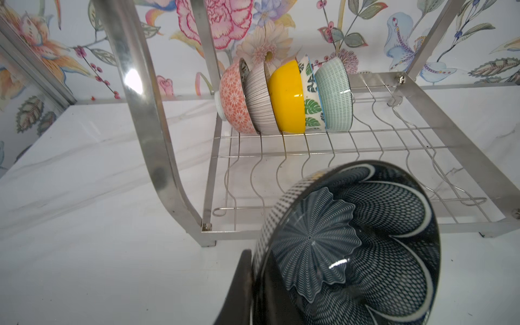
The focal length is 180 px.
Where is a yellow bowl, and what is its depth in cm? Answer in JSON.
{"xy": [284, 84], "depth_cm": 25.5}
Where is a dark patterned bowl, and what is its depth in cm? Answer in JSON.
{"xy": [349, 236], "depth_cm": 12.5}
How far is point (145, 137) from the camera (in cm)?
13.3
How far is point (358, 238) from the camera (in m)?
0.124
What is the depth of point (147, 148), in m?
0.137
